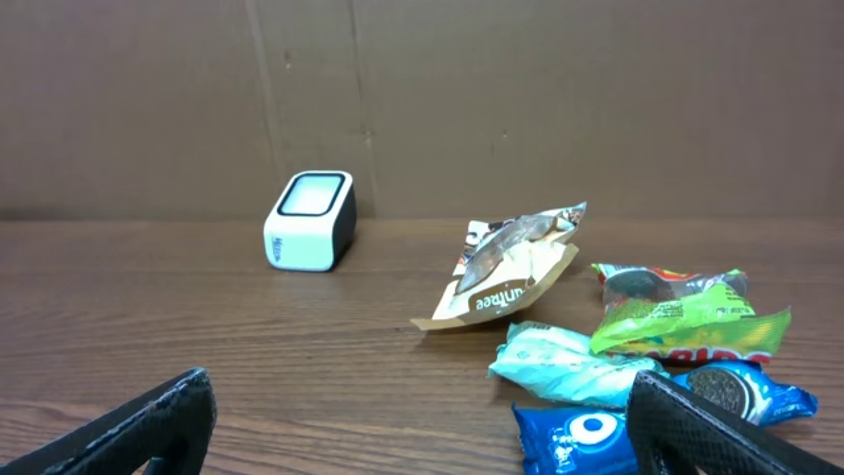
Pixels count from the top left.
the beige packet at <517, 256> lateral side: Right.
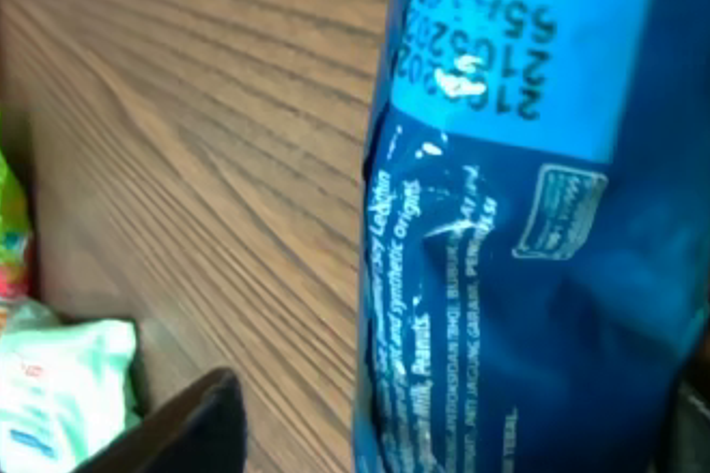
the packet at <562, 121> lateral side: Right.
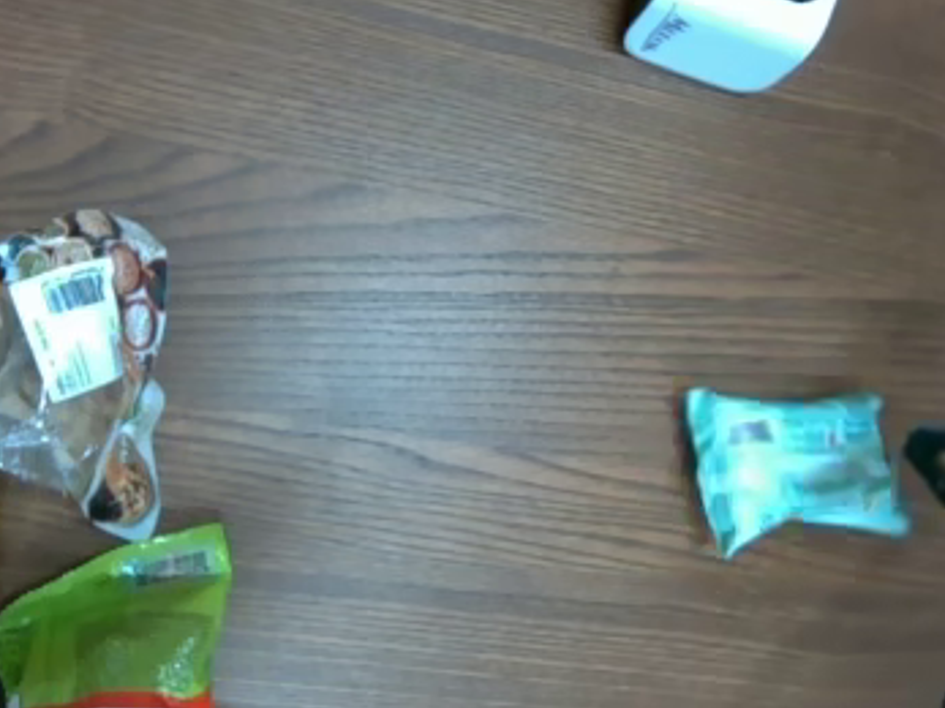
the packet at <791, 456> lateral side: Right.
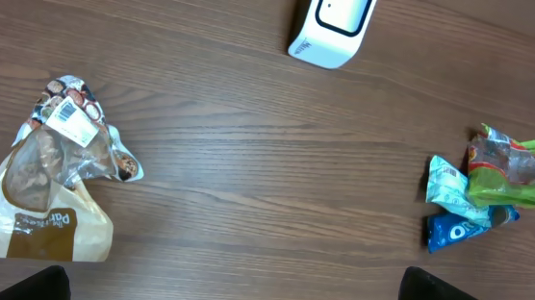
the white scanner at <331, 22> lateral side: Right.
